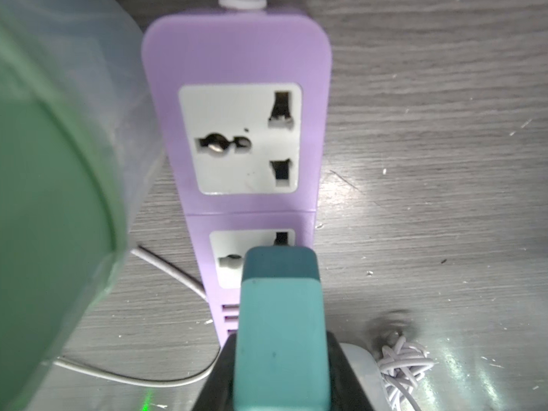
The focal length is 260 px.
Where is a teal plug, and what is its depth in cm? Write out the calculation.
Pixel: (281, 361)
Opposite edges: (237, 336), (325, 335)
Size in pixels = √((325 − 237)² + (336 − 335)²) = 88 px
Physical size ≈ 2.4 cm
Depth = focal length × physical size / size in pixels = 260 × 2.4 / 88 = 7.1 cm
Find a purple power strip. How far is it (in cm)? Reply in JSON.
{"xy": [207, 48], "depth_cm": 6.2}
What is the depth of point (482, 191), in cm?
12.3
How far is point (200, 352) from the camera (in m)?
0.205
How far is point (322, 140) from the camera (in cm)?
7.5
